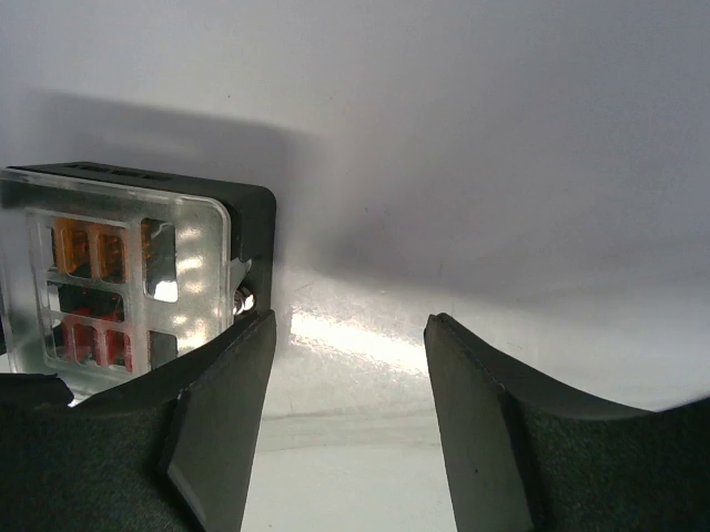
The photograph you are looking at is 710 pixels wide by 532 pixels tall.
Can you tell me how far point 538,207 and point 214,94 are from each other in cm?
12.5

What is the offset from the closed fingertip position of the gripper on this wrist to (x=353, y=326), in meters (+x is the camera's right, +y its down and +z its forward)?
(0.004, 0.007, 0.033)

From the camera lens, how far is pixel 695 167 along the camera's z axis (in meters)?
0.151

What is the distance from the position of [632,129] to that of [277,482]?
209 millimetres

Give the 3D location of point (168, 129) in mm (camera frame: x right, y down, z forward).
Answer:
(-72, -52, 165)

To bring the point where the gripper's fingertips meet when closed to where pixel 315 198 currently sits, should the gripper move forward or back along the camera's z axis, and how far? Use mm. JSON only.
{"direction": "forward", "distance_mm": 19}

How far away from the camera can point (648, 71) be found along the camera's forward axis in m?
0.143

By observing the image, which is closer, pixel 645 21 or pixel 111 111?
pixel 645 21

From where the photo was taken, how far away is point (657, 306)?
16.8 cm

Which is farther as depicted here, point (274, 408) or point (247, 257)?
point (274, 408)

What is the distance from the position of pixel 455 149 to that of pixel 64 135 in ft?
0.495

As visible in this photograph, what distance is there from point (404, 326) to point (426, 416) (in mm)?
45

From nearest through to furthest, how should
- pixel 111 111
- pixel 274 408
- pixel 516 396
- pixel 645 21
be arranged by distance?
pixel 516 396 → pixel 645 21 → pixel 111 111 → pixel 274 408

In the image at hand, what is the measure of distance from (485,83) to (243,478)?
5.59 inches

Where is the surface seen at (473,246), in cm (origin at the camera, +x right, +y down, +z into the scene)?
(4.4, -0.7, 16.8)

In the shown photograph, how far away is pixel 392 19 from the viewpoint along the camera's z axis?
0.145 meters

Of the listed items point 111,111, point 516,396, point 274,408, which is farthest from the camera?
point 274,408

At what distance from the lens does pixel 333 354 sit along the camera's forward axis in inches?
7.33

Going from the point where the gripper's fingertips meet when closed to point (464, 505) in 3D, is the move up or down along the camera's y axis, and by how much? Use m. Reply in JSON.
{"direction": "down", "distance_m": 0.038}

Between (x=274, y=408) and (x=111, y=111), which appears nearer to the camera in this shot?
(x=111, y=111)

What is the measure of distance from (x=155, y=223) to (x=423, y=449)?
5.79 inches

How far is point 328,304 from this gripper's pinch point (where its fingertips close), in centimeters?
3.2

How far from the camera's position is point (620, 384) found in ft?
0.590

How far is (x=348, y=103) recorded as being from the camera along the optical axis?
155mm

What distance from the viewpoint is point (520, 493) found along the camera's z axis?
6.9 centimetres

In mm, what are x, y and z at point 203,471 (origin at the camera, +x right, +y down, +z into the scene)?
(-29, 38, 81)

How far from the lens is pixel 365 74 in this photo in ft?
0.496
